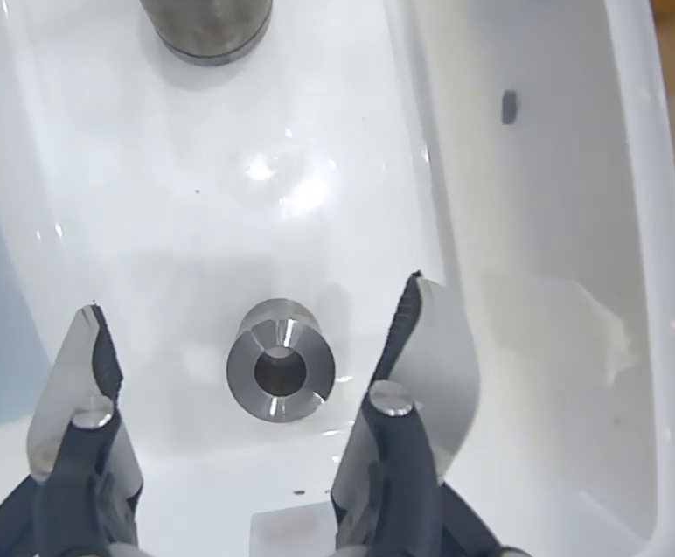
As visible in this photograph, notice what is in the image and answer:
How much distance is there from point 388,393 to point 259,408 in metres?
0.069

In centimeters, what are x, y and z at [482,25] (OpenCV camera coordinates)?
(4.6, -8.1, 14.5)

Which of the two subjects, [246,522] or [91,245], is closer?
[91,245]

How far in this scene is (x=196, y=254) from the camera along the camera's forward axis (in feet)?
0.598

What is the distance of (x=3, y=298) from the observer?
0.540 feet

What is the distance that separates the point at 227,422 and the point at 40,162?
0.149 m

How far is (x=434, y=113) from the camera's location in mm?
187

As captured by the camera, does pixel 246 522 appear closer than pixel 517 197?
No

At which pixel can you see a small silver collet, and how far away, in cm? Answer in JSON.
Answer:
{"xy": [277, 368], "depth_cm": 14.4}

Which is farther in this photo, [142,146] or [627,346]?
[142,146]

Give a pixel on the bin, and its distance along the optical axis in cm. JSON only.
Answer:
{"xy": [588, 225], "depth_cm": 12.1}

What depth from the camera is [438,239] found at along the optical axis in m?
0.195

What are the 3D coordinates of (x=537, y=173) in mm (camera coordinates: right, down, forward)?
(58, -31, 135)

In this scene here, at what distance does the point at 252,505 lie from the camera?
7.88 inches

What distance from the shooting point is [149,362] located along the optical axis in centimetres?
18.5

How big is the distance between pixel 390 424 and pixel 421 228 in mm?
124

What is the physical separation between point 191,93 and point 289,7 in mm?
55

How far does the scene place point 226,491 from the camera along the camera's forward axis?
198mm

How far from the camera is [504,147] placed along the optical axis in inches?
5.89
